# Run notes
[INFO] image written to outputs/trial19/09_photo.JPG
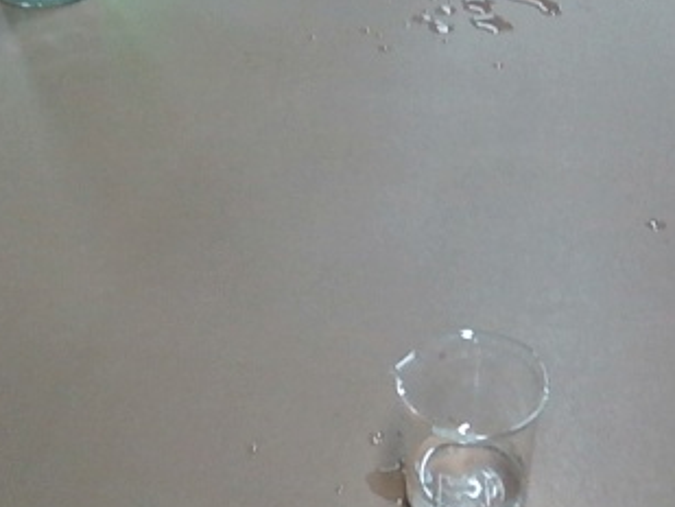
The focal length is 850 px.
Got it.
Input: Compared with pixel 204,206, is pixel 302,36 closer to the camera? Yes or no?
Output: no
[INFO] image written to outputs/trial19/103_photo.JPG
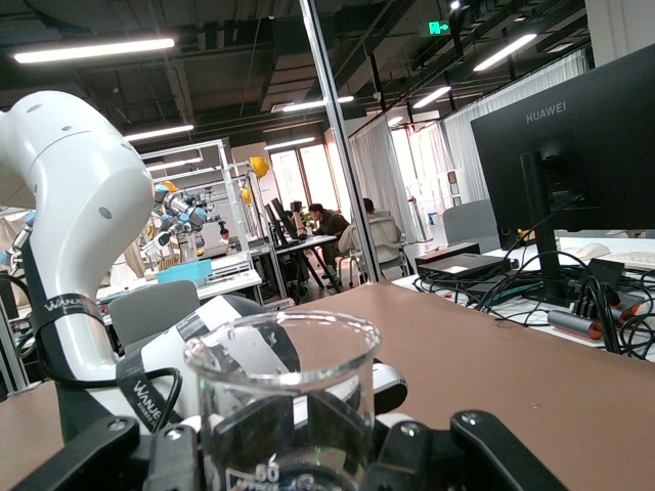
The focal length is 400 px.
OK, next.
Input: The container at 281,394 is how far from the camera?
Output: 9.1 centimetres
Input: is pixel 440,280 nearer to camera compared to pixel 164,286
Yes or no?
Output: yes
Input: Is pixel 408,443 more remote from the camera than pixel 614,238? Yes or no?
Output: no
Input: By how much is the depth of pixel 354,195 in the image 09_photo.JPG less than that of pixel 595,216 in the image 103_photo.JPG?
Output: 34.3 centimetres
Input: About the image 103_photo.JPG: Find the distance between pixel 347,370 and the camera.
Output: 9.7 centimetres
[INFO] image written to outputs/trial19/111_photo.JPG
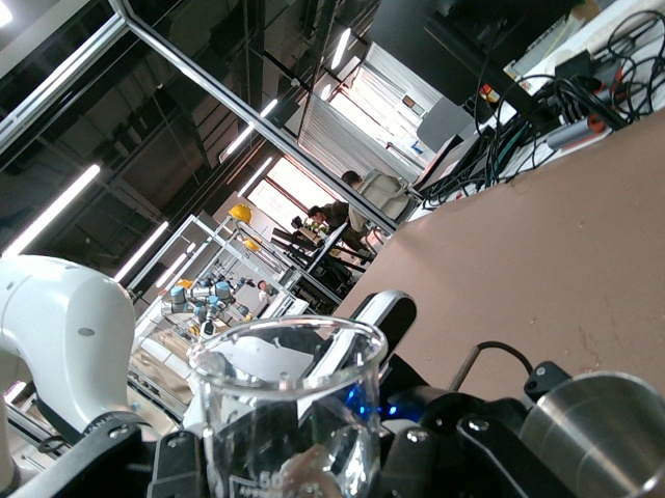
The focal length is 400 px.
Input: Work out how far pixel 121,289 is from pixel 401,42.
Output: 88.3 centimetres
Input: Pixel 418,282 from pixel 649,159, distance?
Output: 46.0 centimetres
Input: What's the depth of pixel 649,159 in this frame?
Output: 44.4 centimetres
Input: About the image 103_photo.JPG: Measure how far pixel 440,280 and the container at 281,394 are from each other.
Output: 111.5 centimetres
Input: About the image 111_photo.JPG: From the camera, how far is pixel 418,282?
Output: 83.3 centimetres
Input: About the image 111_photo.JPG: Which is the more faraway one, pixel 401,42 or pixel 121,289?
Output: pixel 401,42
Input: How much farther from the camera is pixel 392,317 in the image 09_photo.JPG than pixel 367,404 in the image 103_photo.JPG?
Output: 28.7 centimetres
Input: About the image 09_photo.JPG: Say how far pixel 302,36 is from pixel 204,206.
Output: 22.8 centimetres
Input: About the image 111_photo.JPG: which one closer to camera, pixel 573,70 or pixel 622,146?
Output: pixel 622,146
